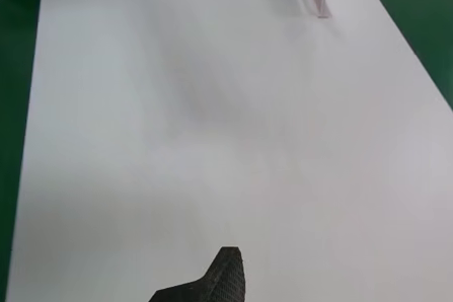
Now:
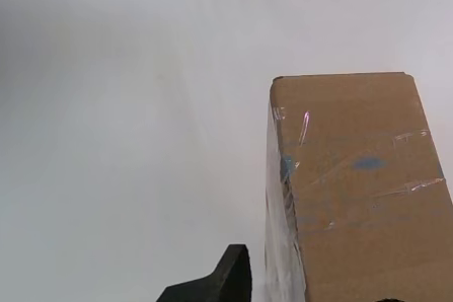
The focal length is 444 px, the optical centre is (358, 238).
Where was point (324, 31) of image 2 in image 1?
[332, 208]
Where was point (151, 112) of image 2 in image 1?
hidden
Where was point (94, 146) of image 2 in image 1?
out of view
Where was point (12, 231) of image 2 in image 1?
out of view
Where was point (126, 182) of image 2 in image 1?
out of view
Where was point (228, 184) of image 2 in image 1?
out of view
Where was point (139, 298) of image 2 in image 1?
out of view
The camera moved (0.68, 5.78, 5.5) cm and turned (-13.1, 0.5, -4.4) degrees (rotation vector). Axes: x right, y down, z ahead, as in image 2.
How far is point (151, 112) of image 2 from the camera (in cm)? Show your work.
In image 1: hidden, so can't triangulate
Depth by eye ≈ 40.5 cm
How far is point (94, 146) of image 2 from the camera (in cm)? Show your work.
In image 1: out of view, so can't triangulate
Depth by eye ≈ 38.6 cm
